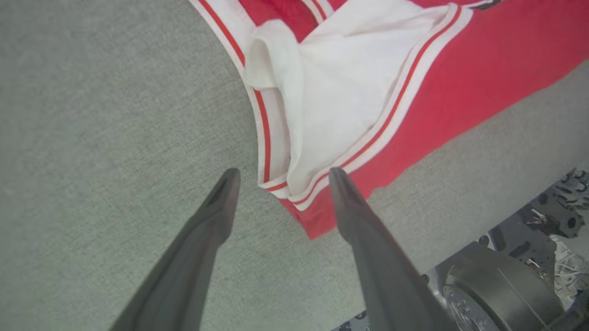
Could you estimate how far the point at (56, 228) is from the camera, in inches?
roughly 5.8 inches
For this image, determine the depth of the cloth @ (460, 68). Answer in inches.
roughly 6.2 inches
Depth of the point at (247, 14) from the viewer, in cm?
roughly 14.2 centimetres
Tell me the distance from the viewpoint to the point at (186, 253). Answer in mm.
roughly 65 millimetres
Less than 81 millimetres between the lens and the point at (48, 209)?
no
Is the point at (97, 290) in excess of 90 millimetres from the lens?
yes
